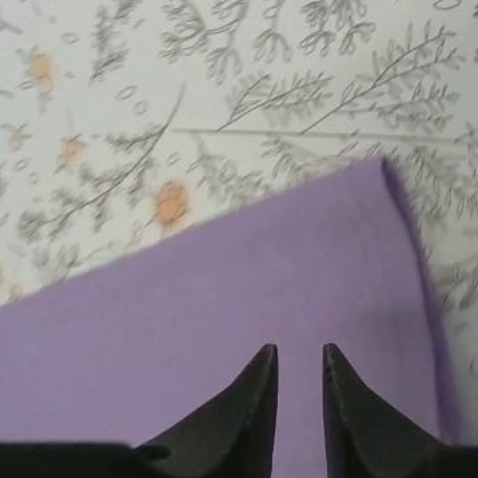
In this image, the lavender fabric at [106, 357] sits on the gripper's left.
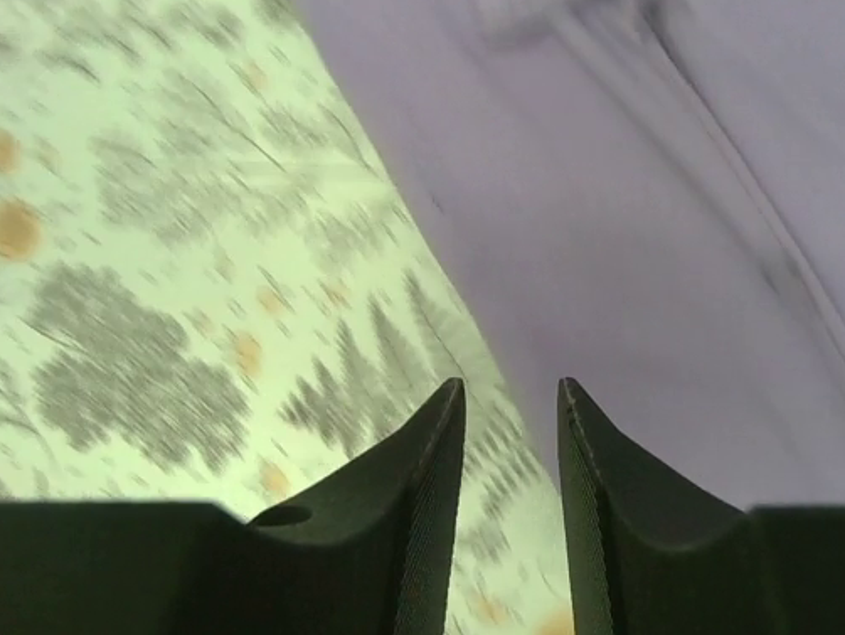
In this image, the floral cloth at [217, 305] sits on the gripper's left.
